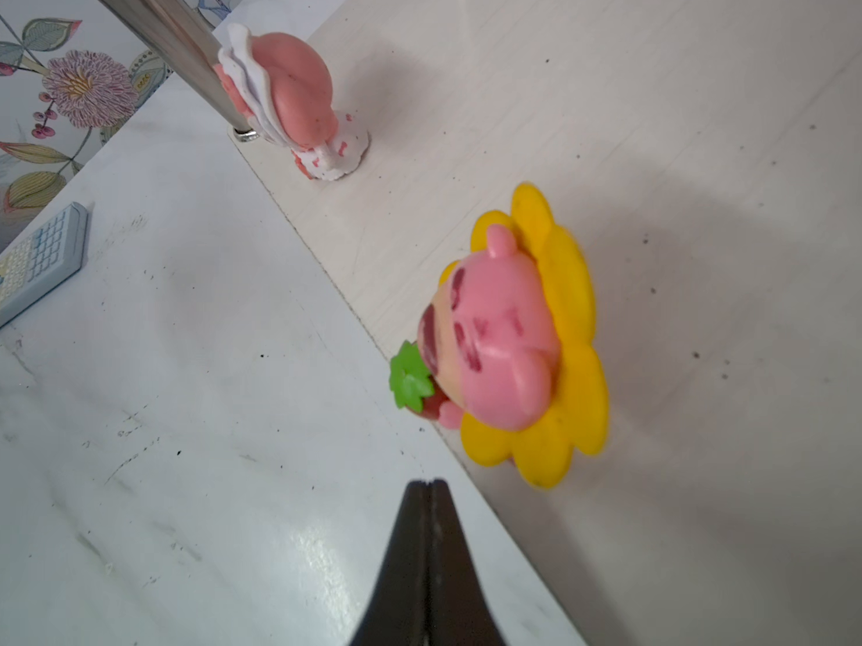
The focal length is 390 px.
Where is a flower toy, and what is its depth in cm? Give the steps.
Location: (501, 373)
Edge pixels: (440, 281), (607, 392)
Size in the image = sqrt((607 - 440)^2 + (392 - 281)^2) = 201 px
Real size ≈ 3.9 cm
Distance = focal length * real size / size in the image = 390 * 3.9 / 201 = 7.6 cm
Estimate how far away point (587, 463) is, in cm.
10.2
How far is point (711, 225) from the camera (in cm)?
11.2
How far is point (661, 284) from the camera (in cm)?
11.1
